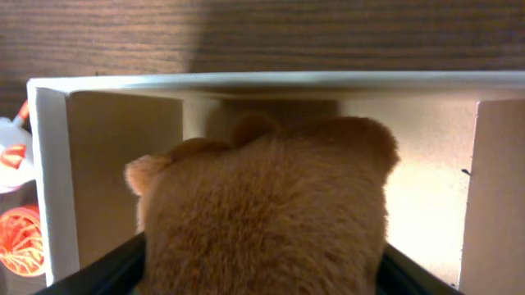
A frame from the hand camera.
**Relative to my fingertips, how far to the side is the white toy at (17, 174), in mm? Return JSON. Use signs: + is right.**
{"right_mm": -163}

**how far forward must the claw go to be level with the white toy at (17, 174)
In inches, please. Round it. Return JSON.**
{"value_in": 3}

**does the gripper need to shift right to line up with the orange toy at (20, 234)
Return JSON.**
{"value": false}

